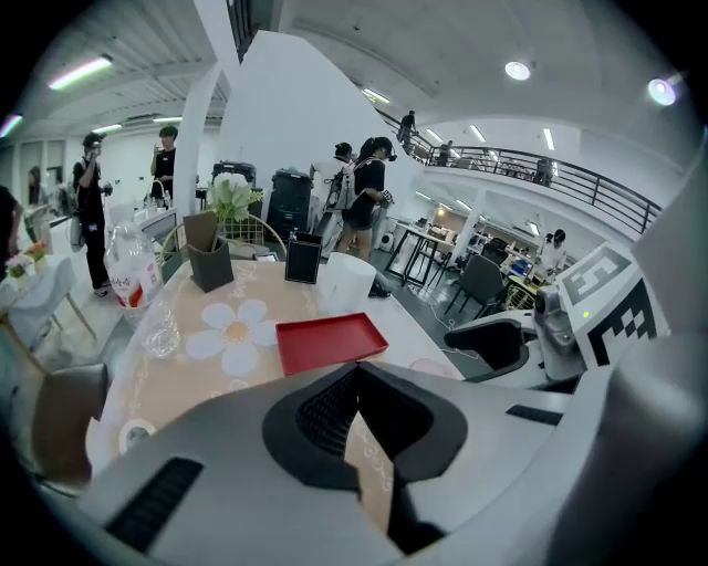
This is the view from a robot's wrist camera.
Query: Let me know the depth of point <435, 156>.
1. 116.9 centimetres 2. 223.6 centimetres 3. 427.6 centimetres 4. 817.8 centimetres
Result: 3.
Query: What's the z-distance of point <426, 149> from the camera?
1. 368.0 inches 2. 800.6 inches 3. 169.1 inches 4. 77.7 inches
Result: 3.
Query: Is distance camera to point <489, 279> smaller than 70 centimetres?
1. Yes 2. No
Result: 2.
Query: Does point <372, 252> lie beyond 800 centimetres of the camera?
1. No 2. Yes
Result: 1.
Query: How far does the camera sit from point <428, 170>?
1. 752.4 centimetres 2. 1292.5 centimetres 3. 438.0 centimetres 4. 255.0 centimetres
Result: 3.
